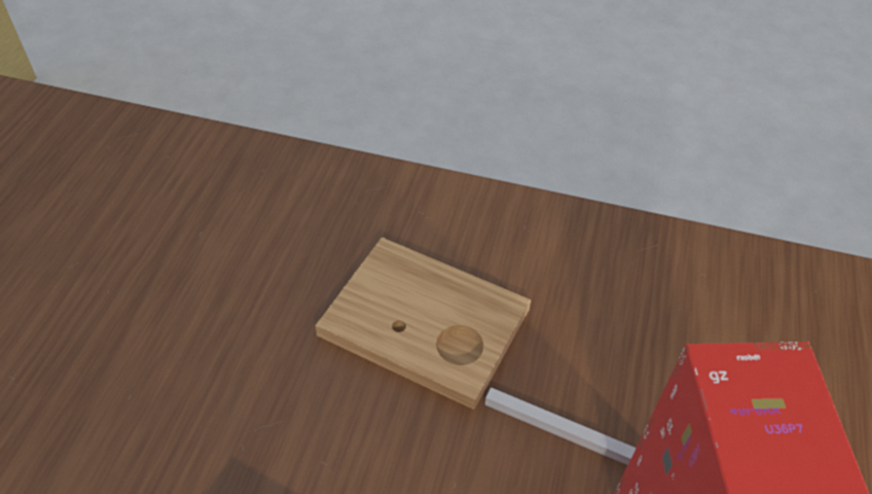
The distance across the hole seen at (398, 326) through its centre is 11 mm.
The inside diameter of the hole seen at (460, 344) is 36 mm.
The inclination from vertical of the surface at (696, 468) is 0°.
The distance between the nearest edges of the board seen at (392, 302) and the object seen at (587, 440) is 5 mm.
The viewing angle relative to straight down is 40°.
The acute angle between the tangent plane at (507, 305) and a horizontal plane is 0°.
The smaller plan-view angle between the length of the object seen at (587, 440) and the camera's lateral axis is 25°.
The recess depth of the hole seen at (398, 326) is 13 mm.
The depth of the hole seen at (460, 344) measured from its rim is 13 mm.
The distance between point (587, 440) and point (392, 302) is 181 mm.
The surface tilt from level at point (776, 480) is 0°.
